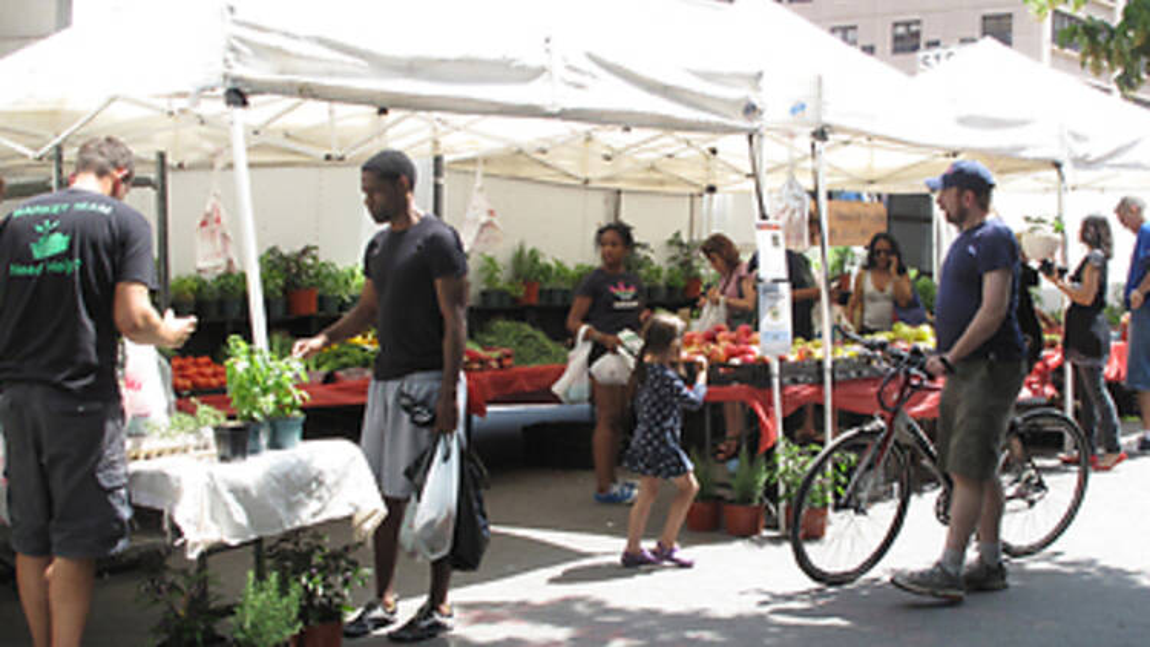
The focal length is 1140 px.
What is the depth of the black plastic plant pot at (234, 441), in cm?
448.4
